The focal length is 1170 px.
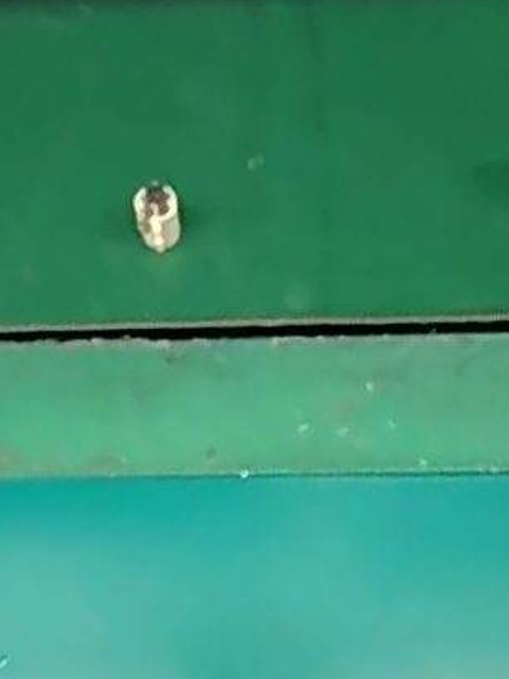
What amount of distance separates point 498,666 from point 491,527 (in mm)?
44

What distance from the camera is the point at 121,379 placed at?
0.39 metres

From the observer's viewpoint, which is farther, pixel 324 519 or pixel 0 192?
pixel 0 192

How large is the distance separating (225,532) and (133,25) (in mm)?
184

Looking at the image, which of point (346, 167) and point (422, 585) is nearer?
point (422, 585)

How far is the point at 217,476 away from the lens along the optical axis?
380 millimetres

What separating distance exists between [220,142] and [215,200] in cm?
2.1

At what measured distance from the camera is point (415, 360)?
0.39m

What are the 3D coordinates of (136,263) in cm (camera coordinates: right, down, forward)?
(-4.2, -2.7, 41.7)

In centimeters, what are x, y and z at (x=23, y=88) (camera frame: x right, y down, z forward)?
(-8.2, -8.9, 41.8)

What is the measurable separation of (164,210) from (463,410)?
0.12 m

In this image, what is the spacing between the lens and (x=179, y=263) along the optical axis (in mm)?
417

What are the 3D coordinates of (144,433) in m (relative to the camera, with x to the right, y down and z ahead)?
(-0.036, 0.031, 0.383)

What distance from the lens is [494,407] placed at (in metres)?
0.39

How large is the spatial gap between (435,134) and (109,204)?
119 mm

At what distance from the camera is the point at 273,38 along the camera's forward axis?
43.8 cm

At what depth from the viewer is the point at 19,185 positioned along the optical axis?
1.366 feet

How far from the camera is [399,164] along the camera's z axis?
424mm

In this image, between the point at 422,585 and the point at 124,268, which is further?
the point at 124,268

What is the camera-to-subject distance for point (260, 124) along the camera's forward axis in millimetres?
428

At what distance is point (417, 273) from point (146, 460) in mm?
117
